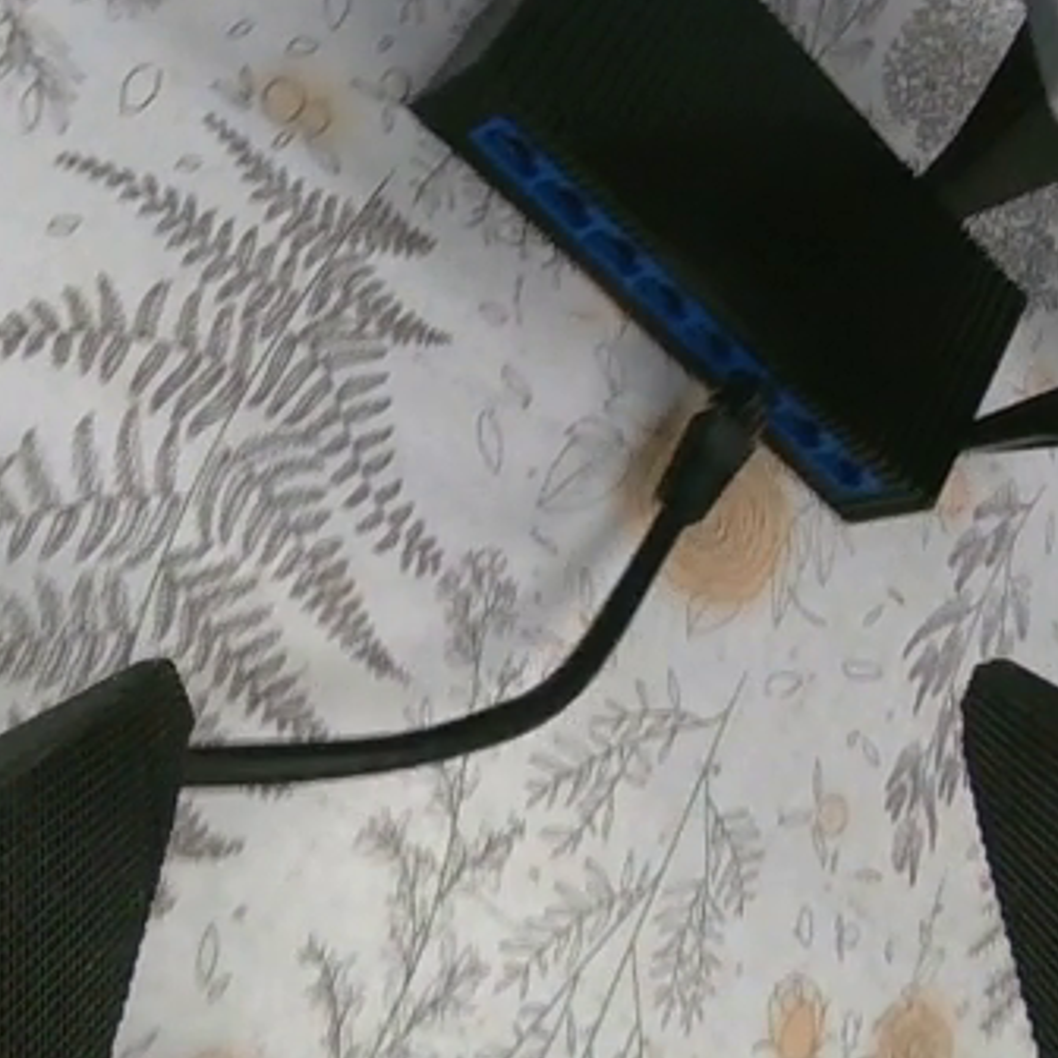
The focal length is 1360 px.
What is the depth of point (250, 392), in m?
0.248
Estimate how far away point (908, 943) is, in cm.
32.5
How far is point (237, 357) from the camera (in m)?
0.247
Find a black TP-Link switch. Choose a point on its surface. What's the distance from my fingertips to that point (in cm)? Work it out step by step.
Where the fingertips would meet: pixel (578, 676), depth ≈ 14.9 cm
Black TP-Link switch: pixel (634, 99), depth ≈ 26.9 cm
Ahead = object depth - fingertip depth = 26.9 - 14.9 = 12.0 cm
Right of the fingertips ≈ 0.9 cm
Down from the fingertips ≈ -9.9 cm
Straight-line distance = sqrt(ahead^2 + right^2 + down^2) = sqrt(12.0^2 + 0.9^2 + (-9.9)^2) = 15.6 cm
